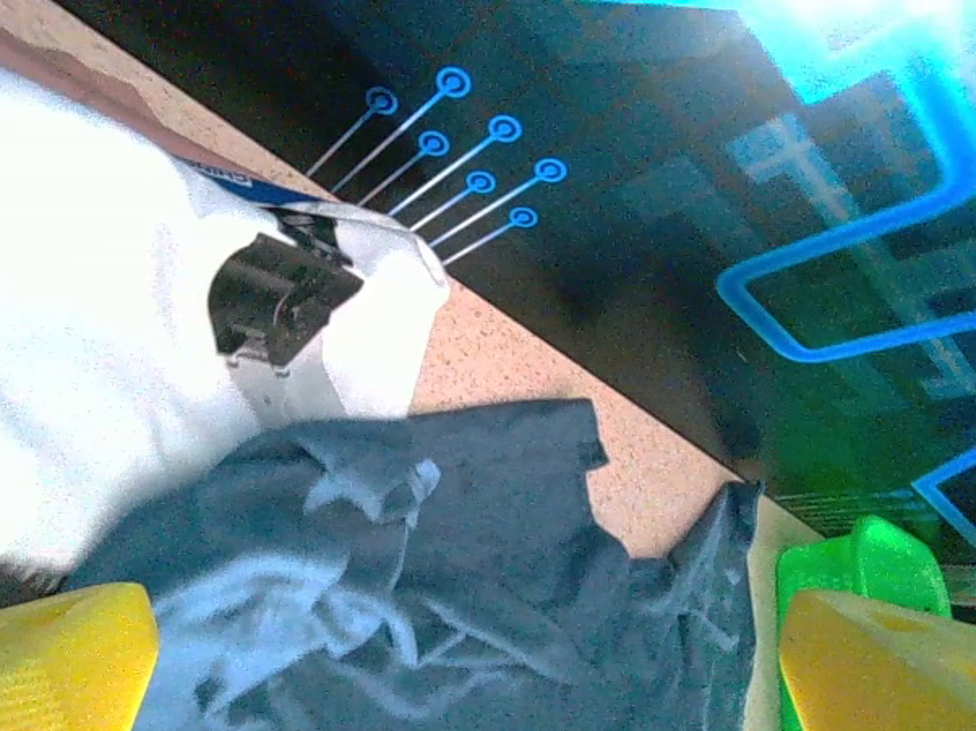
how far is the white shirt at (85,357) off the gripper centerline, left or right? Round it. 5 inches left
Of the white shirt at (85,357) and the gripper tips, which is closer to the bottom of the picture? the gripper tips
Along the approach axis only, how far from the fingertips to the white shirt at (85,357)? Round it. about 5 inches
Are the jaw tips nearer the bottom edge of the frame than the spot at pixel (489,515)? yes
